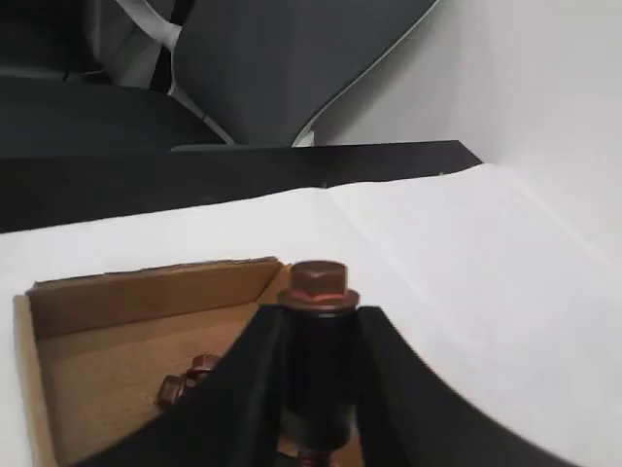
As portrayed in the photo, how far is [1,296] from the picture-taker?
0.298 metres

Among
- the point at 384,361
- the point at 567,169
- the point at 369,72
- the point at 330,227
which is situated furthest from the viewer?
the point at 369,72

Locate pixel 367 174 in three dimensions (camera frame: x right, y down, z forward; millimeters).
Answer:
(74, -50, 636)

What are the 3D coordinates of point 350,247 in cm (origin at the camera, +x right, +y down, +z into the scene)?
(3.9, 3.6, 48.8)

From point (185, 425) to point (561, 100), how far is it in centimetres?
75.0

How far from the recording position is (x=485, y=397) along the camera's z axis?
404mm

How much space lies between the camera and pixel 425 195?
652mm

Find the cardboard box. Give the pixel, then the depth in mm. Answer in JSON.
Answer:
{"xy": [146, 292], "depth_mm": 311}

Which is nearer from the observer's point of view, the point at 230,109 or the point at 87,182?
the point at 87,182

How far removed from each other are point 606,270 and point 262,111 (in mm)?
619

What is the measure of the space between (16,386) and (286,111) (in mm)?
676

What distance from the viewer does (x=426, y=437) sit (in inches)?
2.57

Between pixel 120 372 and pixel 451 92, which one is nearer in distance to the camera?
pixel 120 372

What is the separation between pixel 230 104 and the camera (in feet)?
3.193

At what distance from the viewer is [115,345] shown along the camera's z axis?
0.987 feet

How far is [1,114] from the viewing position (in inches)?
35.96

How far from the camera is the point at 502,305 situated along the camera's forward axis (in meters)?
0.521

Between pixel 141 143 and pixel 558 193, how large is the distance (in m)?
0.792
